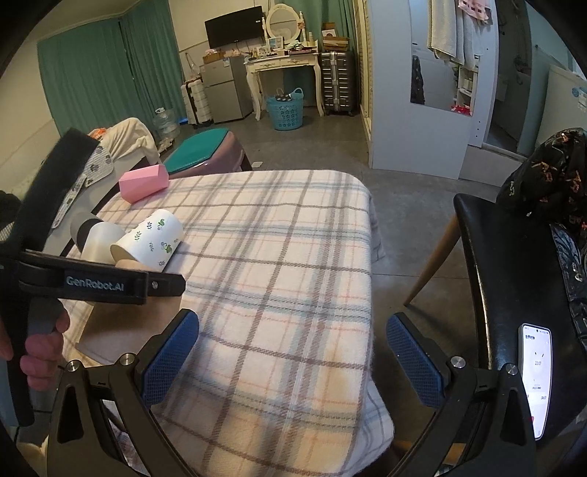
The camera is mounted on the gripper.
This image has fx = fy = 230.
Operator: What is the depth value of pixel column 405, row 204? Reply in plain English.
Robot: The camera is separated from pixel column 405, row 204 by 1.043 m.
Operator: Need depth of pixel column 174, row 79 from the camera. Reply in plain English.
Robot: Pixel column 174, row 79 has a depth from the camera of 2.264 m.
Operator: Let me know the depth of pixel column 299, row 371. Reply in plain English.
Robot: In this image, the depth of pixel column 299, row 371 is roughly 0.160 m.
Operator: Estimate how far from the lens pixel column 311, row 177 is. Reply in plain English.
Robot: The distance from the camera to pixel column 311, row 177 comes out to 0.332 m.
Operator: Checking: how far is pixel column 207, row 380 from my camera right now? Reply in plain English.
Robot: The distance between the lens and pixel column 207, row 380 is 0.159 m.
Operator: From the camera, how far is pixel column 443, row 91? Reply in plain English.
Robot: Pixel column 443, row 91 lies at roughly 1.010 m from the camera.
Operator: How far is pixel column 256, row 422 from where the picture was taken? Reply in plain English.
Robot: In camera coordinates, pixel column 256, row 422 has a depth of 0.134 m.
